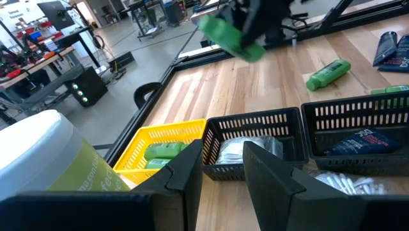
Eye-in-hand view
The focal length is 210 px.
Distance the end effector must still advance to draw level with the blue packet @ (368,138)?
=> Still 15.7 cm.
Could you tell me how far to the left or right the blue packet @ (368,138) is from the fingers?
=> 21.0 cm right or so.
